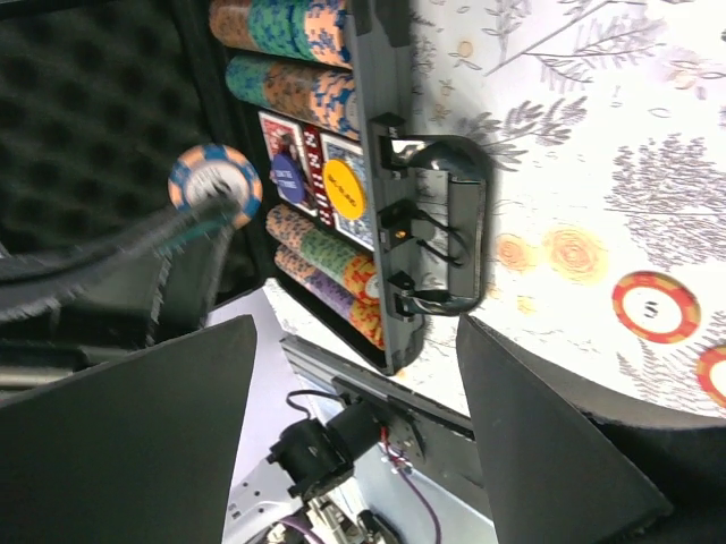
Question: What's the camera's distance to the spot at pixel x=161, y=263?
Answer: 20.1 centimetres

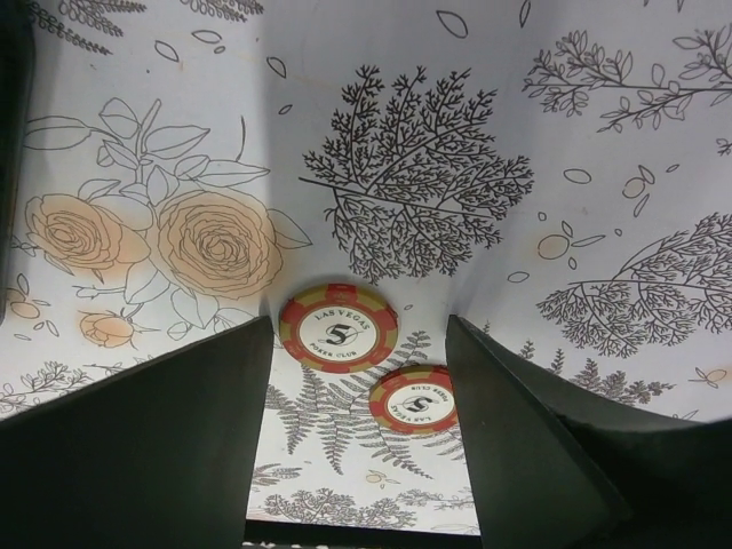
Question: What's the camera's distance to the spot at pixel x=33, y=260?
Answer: 13.6 centimetres

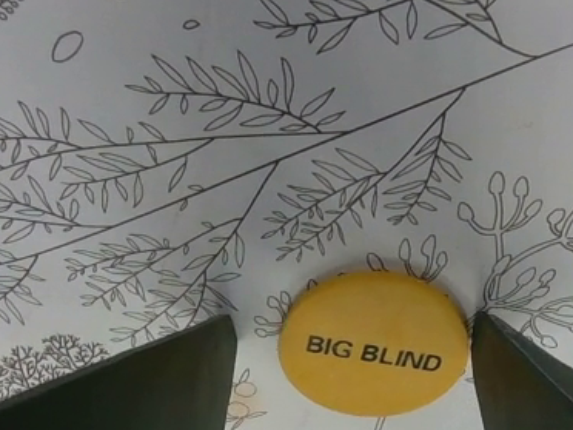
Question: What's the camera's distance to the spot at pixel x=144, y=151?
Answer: 13.0 centimetres

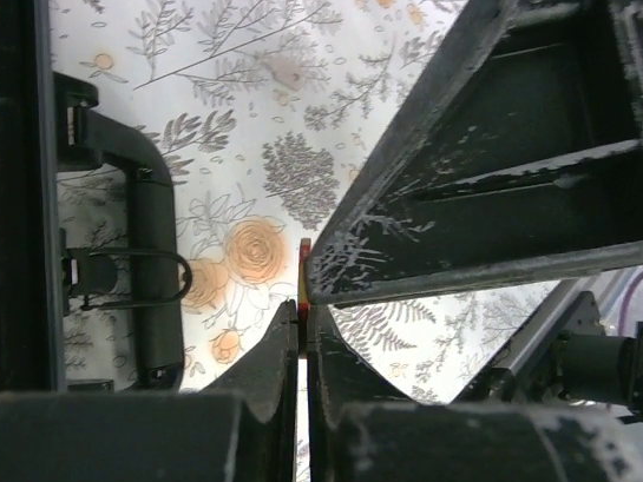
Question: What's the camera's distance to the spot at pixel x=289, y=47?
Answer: 30.7 centimetres

